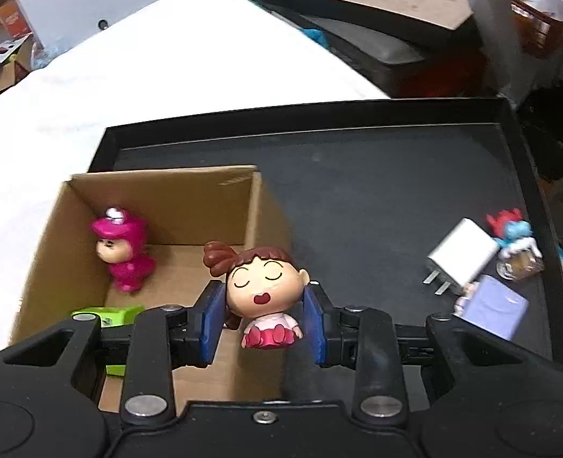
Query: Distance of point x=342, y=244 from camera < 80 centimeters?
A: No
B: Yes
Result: B
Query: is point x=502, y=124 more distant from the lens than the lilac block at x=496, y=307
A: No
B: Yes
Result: B
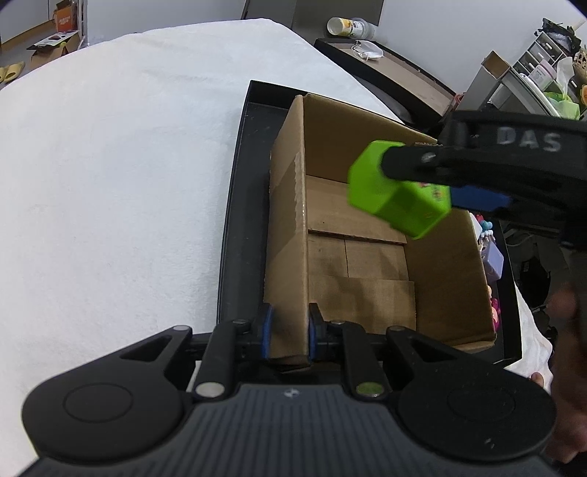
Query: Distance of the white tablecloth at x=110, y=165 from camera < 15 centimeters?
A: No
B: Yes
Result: A
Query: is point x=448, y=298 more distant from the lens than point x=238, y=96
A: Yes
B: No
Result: B
